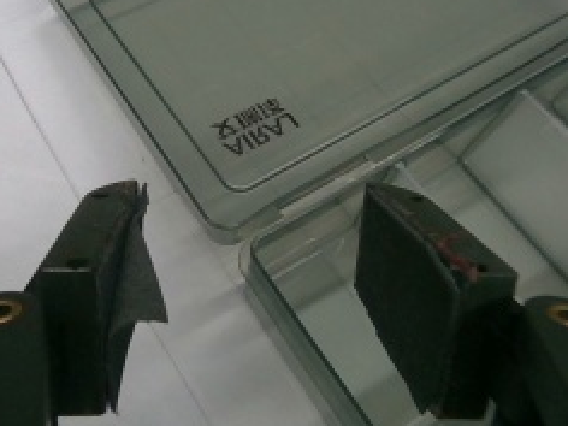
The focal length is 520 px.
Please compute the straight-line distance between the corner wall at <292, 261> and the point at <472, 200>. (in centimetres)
Close to 6.9 centimetres.
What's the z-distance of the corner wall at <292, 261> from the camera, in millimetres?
Approximately 176 millimetres.
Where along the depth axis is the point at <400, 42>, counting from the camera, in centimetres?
The depth is 21.9 centimetres.
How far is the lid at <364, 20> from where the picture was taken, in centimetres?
Looks like 22.1 centimetres.
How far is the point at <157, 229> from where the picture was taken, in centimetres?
Maybe 17.3 centimetres.
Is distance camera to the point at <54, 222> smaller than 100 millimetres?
no
